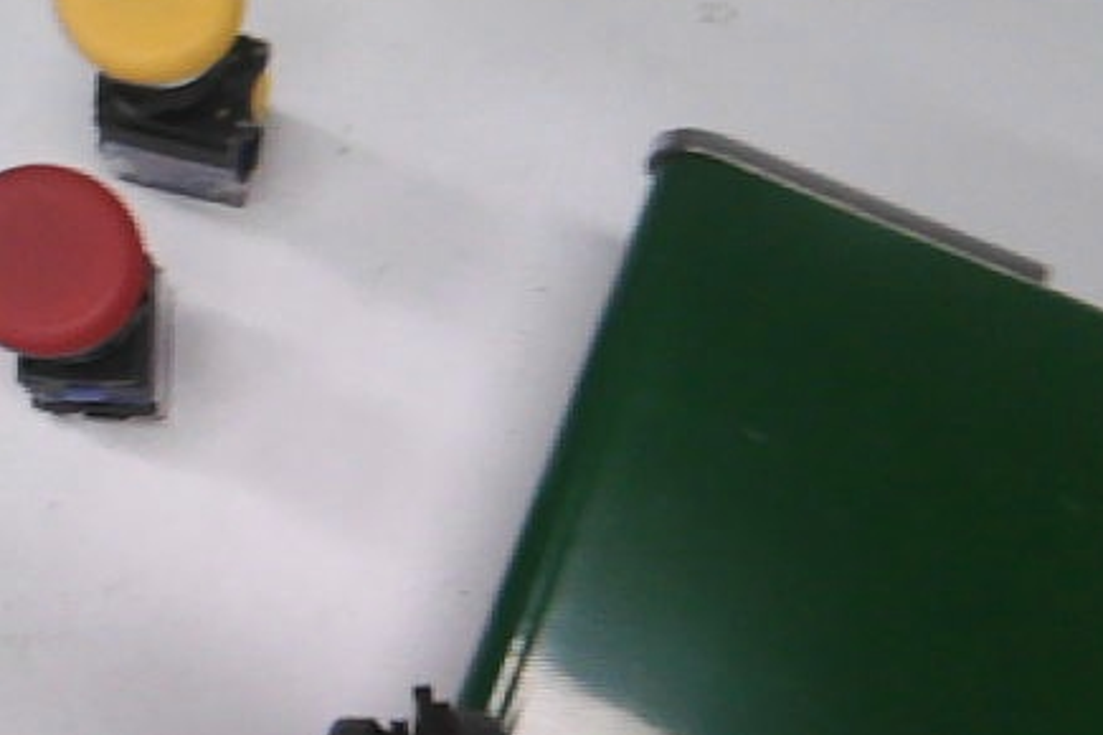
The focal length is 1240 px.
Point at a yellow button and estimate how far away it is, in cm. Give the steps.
Pixel: (153, 24)
Edge pixels: (64, 24), (239, 24)
Size in the image = 239 − 64 = 175 px
True size ≈ 3.4 cm
Depth = focal length × true size / size in the image = 1240 × 3.4 / 175 = 24.1 cm
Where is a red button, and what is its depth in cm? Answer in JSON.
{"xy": [44, 264], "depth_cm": 23.8}
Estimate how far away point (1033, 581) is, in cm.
24.5
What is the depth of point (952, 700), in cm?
24.1
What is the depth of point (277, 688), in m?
0.303
